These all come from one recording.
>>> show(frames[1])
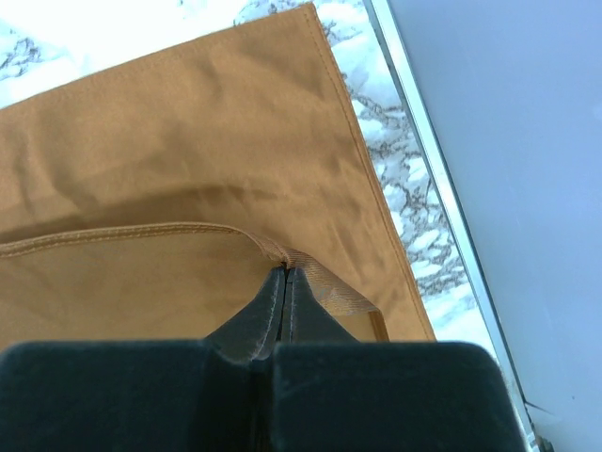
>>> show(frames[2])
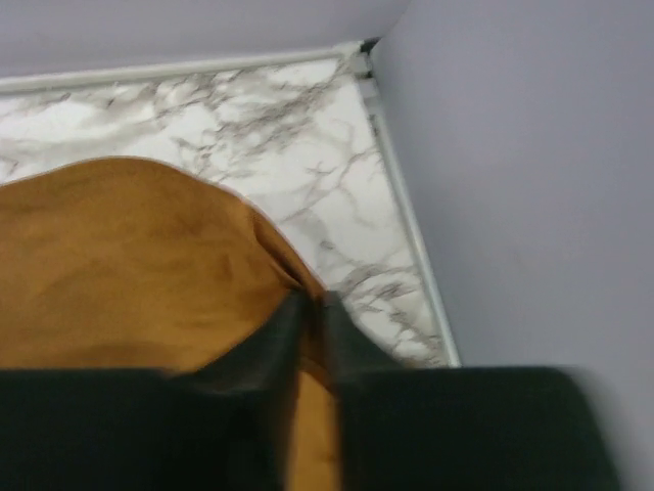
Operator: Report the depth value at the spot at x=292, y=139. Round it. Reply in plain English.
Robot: The camera is 38 centimetres from the spot at x=292, y=139.
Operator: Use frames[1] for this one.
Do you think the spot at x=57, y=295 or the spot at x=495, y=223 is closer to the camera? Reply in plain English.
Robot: The nearer one is the spot at x=57, y=295.
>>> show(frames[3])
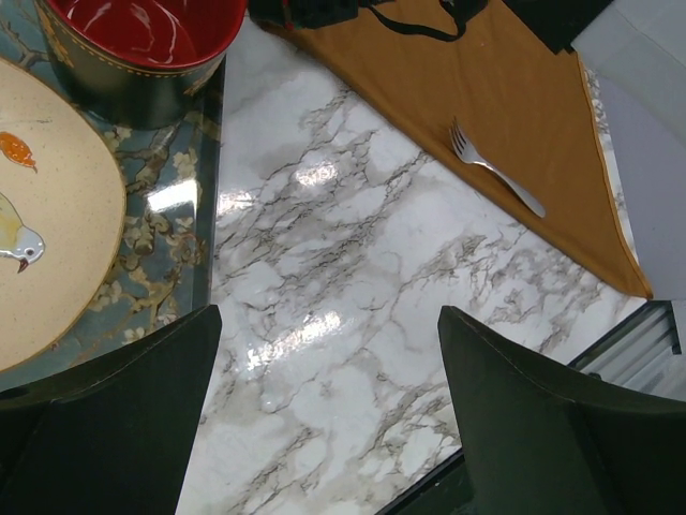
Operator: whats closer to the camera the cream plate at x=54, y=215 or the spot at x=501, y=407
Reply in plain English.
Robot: The spot at x=501, y=407 is nearer the lens.
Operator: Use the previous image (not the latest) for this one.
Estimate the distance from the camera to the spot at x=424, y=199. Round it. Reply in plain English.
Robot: Around 44 centimetres.
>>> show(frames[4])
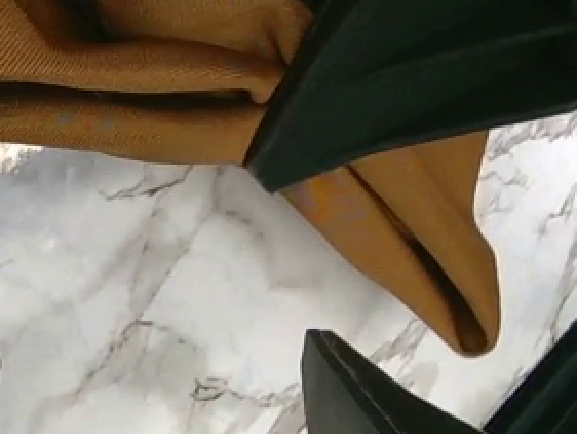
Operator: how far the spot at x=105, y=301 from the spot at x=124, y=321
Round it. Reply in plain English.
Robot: Roughly 1 centimetre in a straight line.
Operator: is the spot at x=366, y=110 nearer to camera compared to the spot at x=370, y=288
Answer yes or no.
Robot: Yes
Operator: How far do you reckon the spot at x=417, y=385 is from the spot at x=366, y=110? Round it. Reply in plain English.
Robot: Somewhere around 17 centimetres.
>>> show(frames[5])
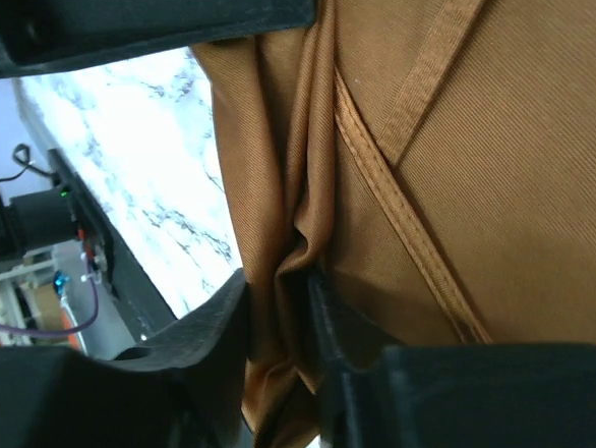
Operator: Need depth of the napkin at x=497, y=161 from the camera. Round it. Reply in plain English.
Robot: Around 9 centimetres.
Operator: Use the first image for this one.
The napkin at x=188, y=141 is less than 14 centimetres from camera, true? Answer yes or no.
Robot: No
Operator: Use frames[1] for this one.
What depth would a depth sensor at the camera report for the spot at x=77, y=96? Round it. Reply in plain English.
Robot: 18 centimetres, roughly.
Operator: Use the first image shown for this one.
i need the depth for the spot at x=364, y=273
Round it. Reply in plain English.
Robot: Depth: 25 centimetres.
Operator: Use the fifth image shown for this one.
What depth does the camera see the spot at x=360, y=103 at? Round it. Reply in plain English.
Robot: It's roughly 12 centimetres from the lens.
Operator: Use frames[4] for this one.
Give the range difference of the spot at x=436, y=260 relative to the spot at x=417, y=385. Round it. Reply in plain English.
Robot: I'd say -8 centimetres.
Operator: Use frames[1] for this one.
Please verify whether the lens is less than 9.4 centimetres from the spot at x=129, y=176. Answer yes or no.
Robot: No
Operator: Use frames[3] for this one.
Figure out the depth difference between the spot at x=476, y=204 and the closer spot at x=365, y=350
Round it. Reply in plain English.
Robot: Close to 7 centimetres.
